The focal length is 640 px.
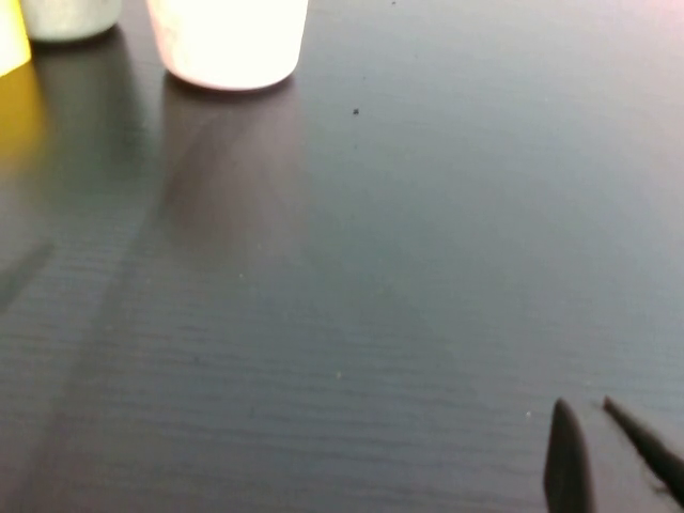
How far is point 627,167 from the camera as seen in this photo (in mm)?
245

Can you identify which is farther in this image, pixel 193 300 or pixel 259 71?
pixel 259 71

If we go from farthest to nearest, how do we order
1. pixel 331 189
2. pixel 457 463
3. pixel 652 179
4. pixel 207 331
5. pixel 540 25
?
pixel 540 25, pixel 652 179, pixel 331 189, pixel 207 331, pixel 457 463

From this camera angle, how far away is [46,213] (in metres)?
0.191

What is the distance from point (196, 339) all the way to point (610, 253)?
13.1 centimetres

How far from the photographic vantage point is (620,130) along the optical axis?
0.266 m

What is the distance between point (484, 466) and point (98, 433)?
84 mm

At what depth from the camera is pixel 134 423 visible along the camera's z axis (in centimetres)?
14.1

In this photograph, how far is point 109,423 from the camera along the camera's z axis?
5.54 inches

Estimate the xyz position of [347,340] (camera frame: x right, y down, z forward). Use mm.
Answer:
(4, 20, 166)

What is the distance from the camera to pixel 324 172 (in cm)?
22.2

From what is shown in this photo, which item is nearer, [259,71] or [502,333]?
[502,333]

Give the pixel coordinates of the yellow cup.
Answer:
(9, 37)

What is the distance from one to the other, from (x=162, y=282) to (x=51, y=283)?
28mm

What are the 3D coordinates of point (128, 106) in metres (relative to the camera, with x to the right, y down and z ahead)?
(-0.076, -0.059, 0.242)

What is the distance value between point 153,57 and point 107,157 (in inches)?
3.10

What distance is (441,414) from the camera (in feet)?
0.498

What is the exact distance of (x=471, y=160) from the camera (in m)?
0.238

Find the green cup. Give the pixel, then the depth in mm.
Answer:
(70, 16), 269 mm

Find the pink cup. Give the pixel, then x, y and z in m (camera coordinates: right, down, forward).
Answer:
[227,37], at (-0.039, -0.084, 0.241)
